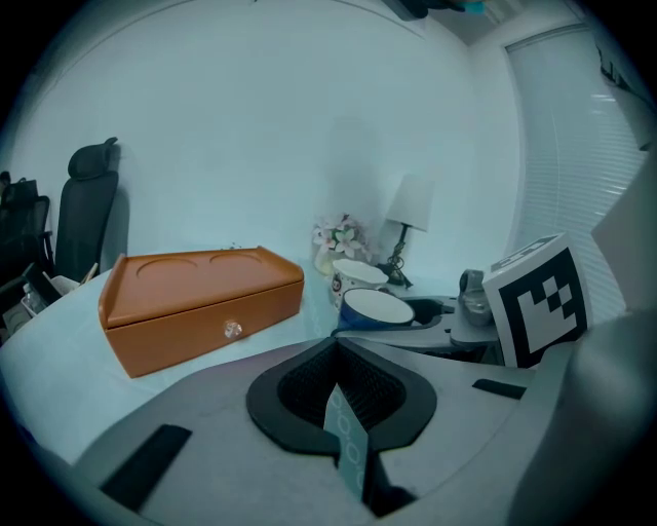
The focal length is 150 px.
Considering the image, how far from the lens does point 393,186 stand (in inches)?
21.25

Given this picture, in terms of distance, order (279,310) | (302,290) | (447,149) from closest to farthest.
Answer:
1. (279,310)
2. (302,290)
3. (447,149)

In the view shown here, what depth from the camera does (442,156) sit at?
21.22 inches

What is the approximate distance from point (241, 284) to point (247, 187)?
1.351ft

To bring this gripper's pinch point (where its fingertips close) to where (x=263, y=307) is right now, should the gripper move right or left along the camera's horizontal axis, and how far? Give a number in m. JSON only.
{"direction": "left", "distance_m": 0.096}

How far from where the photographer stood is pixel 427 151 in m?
0.520

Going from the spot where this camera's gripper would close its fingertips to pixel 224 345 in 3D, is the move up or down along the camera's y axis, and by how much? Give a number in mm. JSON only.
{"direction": "down", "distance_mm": 46}

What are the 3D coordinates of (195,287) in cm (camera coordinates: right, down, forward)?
(-14.6, 2.7, 13.3)

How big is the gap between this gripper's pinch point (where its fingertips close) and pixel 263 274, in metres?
0.151

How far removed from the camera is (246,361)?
0.230ft

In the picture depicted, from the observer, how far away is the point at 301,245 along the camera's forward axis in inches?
21.19

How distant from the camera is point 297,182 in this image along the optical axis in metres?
0.468

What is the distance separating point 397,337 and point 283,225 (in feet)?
1.598

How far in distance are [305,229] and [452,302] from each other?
472 millimetres

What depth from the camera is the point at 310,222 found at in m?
0.521

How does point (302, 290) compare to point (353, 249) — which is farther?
point (353, 249)

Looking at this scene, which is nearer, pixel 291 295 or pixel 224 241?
pixel 291 295

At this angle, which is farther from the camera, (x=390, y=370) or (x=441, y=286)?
(x=441, y=286)

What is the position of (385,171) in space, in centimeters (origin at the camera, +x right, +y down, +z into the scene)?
(19.8, -34.2, 51.6)

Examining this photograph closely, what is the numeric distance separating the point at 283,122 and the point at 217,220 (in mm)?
390

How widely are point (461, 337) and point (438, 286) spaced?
0.685 meters

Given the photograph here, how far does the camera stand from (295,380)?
0.205 ft

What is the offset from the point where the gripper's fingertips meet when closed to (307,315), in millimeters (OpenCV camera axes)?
(-51, 39, 148)

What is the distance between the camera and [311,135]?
1.394 feet

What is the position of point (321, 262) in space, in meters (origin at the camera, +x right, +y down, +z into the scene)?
(-0.031, 0.000, 0.459)

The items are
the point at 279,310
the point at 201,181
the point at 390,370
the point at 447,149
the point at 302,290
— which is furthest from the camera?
the point at 447,149

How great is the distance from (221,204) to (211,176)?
0.103 metres
